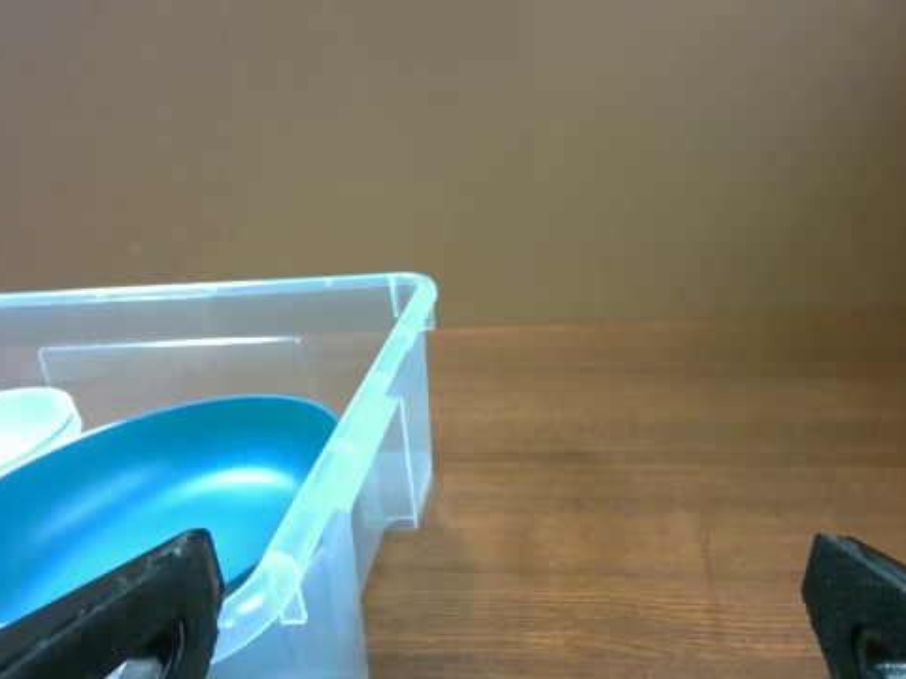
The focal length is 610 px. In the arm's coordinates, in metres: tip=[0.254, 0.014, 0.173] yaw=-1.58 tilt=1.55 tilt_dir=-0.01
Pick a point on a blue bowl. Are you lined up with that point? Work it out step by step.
Blue bowl: pixel (201, 464)
Going straight down, the gripper lands: below the picture
Offset right in the picture ≈ -0.213 m
Offset up in the picture ≈ 0.232 m
Picture right, in the arm's axes = (cos(yaw), sin(yaw)) = (cos(-1.58), sin(-1.58)) = (-0.009, -1.000)
Picture up, in the arm's axes = (-sin(yaw), cos(yaw)) = (1.000, -0.009)
Move = offset right × picture right + offset up × picture up = -0.213 × (-0.009, -1.000) + 0.232 × (1.000, -0.009) = (0.234, 0.211) m
New position = tip + move = (0.254, 0.014) + (0.234, 0.211) = (0.488, 0.225) m
Length of the move = √(0.234² + 0.211²) = 0.315 m
Lined up (within 0.02 m)? 0.315 ≥ 0.02, so no
